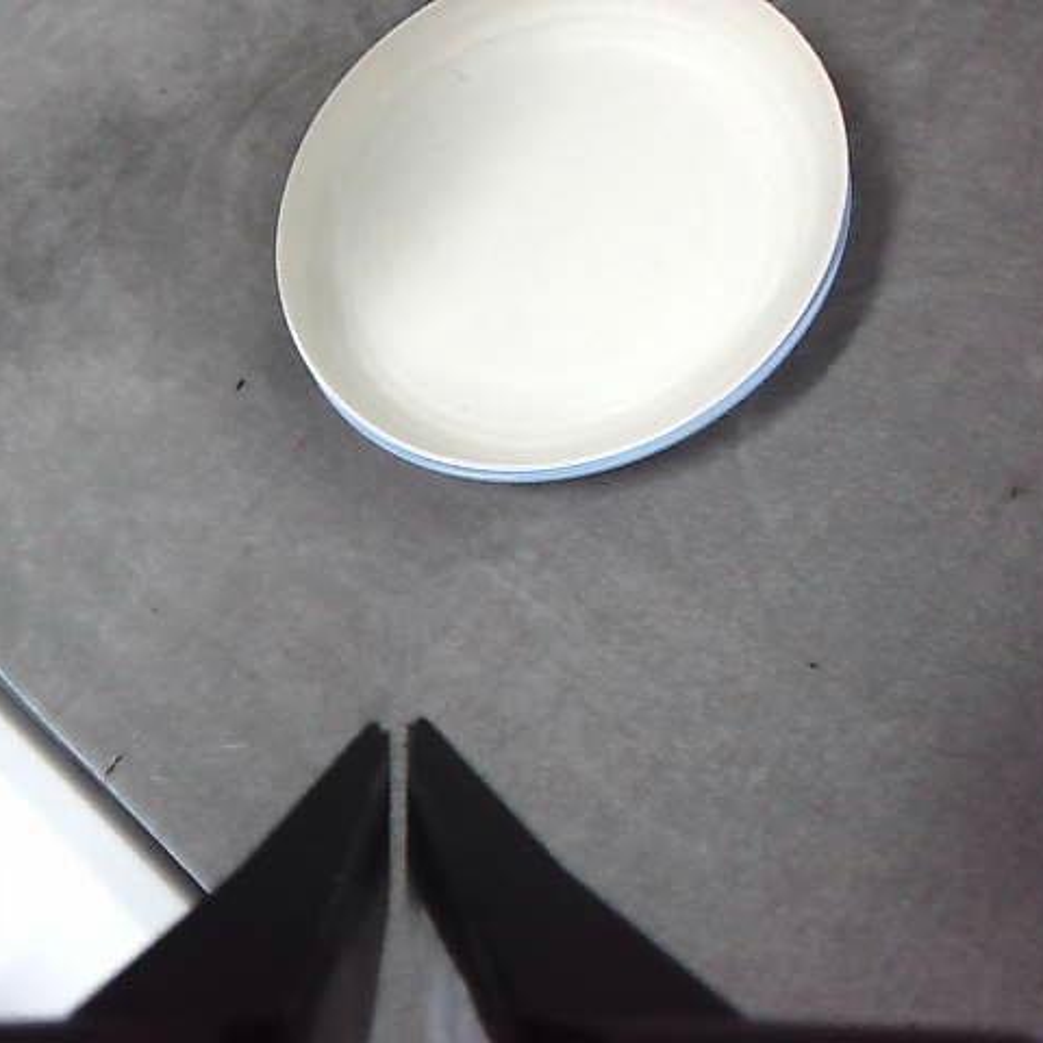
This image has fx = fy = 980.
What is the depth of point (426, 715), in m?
0.331
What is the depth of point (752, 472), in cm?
32.2
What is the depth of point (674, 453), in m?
0.334
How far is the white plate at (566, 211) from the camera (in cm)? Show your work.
Physical span ≈ 20.2 cm
Edges: (279, 240), (844, 240)
Apparent span = 844 - 279 = 565 px
Depth = focal length * physical span / apparent span = 980 * 20.2 / 565 = 35.0 cm
